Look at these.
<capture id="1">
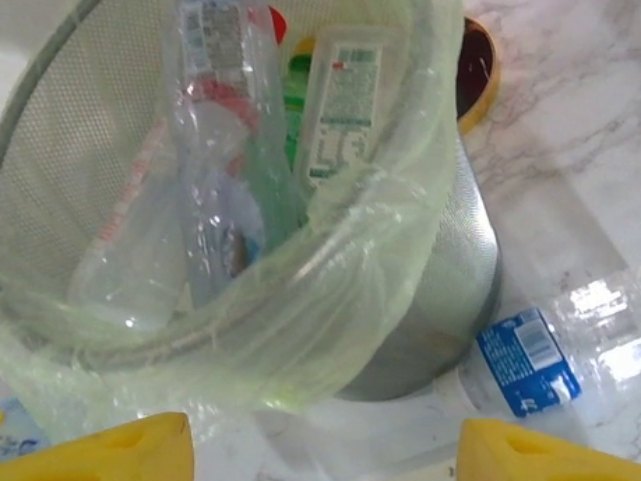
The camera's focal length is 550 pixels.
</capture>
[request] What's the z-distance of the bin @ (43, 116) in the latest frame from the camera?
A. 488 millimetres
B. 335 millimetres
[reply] B. 335 millimetres
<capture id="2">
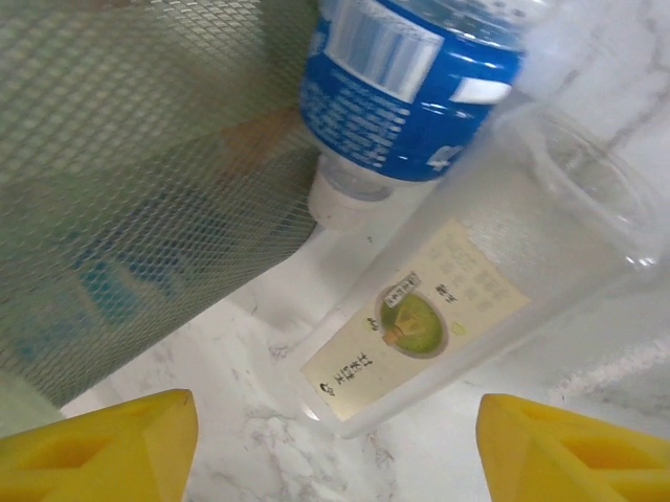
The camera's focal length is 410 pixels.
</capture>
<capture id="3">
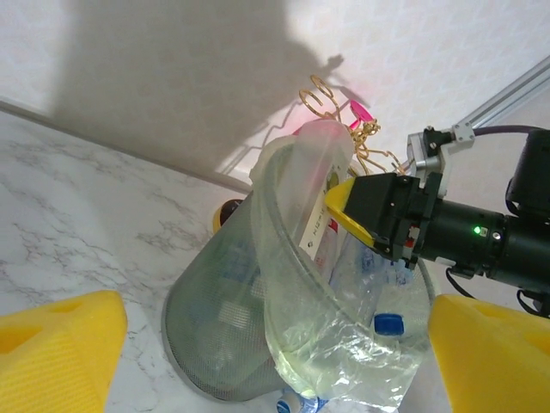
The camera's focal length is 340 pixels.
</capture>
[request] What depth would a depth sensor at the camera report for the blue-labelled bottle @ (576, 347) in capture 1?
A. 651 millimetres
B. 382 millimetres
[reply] B. 382 millimetres
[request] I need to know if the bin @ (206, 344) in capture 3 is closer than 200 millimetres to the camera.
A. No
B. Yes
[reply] A. No
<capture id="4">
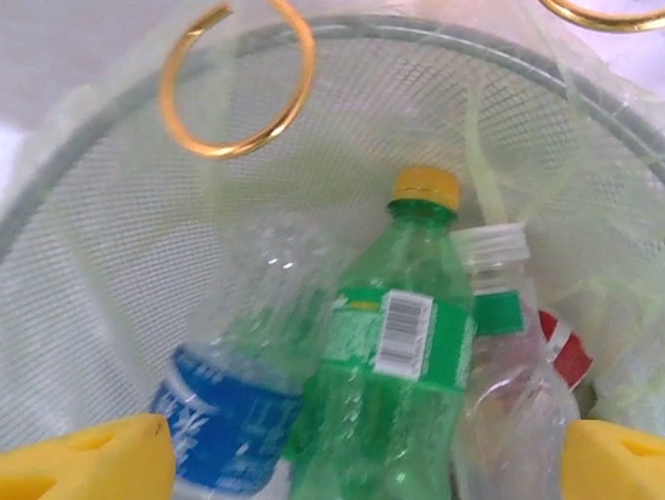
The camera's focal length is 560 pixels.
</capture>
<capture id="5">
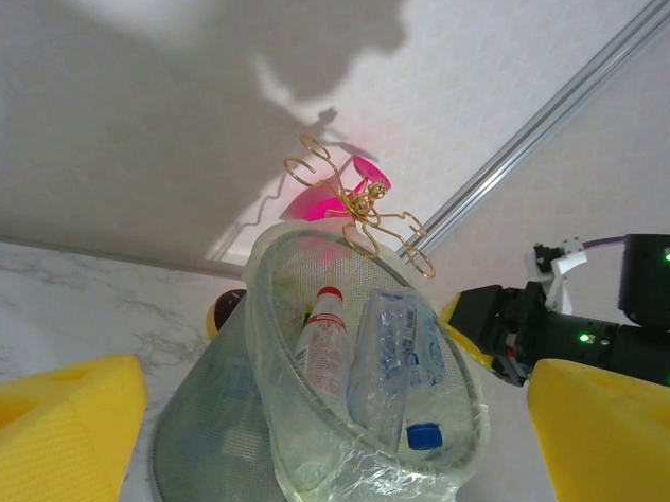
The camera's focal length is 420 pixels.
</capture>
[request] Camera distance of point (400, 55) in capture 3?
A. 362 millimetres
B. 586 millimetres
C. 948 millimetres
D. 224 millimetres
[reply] B. 586 millimetres
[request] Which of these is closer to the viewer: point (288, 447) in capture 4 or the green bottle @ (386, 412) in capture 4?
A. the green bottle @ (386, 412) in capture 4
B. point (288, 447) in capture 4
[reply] A. the green bottle @ (386, 412) in capture 4
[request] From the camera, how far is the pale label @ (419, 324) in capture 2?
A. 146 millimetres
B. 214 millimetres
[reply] A. 146 millimetres
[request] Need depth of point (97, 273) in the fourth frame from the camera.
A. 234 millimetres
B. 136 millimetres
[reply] A. 234 millimetres
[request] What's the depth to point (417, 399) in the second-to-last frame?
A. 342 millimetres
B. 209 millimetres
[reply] B. 209 millimetres
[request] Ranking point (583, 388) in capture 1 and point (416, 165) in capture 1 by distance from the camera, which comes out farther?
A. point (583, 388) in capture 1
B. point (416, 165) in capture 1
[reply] A. point (583, 388) in capture 1
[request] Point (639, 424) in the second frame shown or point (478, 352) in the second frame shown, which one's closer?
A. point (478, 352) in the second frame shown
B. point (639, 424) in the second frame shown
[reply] A. point (478, 352) in the second frame shown
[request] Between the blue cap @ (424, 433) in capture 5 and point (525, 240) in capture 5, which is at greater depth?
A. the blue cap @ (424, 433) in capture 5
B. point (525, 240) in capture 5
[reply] B. point (525, 240) in capture 5
